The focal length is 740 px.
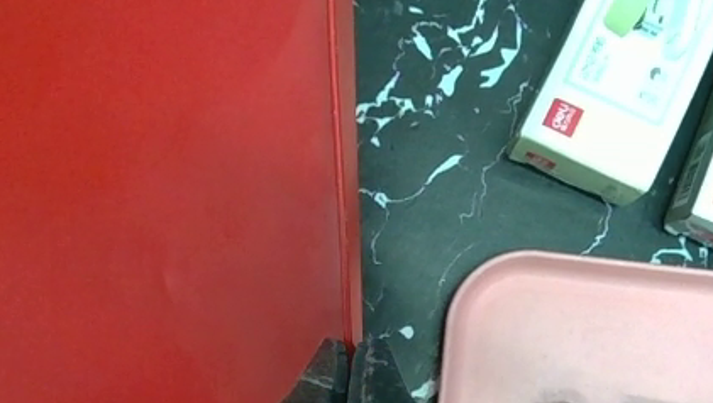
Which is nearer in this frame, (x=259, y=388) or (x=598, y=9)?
(x=259, y=388)

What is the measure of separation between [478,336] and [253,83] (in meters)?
0.162

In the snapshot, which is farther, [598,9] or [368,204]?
[368,204]

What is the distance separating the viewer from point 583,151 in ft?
0.924

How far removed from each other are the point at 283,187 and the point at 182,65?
0.138 ft

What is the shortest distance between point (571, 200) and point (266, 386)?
18.4 cm

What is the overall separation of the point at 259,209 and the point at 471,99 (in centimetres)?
16.5

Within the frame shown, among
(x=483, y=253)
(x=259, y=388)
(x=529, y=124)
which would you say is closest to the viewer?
(x=259, y=388)

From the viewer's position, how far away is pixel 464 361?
0.986ft

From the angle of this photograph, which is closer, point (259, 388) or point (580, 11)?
point (259, 388)

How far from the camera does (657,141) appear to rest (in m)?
0.281

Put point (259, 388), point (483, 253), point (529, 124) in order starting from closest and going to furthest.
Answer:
point (259, 388) → point (529, 124) → point (483, 253)

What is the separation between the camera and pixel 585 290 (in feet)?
0.996

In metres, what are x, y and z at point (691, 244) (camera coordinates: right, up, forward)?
(0.144, -0.019, 0.308)

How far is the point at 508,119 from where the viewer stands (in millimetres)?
322

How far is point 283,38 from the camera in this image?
0.611ft

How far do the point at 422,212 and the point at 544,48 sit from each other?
0.091 m

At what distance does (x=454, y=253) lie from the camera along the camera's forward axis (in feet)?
1.025

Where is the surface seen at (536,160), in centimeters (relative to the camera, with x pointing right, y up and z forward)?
(7.4, 1.7, 30.1)

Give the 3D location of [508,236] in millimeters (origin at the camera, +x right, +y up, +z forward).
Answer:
(66, -15, 313)

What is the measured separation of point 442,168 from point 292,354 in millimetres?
161

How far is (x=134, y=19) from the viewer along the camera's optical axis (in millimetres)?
199

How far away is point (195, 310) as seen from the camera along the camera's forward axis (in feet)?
0.614
